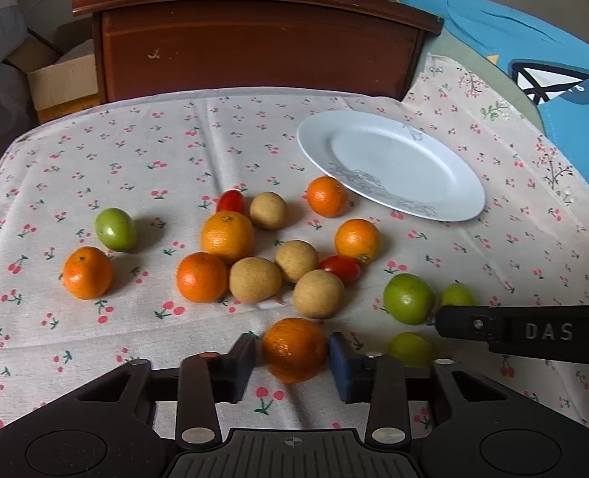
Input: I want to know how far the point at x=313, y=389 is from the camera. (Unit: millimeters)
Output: 153
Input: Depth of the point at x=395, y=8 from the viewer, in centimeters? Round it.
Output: 35
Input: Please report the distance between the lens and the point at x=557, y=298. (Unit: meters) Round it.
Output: 0.23
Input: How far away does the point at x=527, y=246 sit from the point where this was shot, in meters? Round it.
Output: 0.27
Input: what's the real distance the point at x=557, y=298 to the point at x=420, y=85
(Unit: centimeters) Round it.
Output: 37
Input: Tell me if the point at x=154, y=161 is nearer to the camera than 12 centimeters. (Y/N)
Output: N
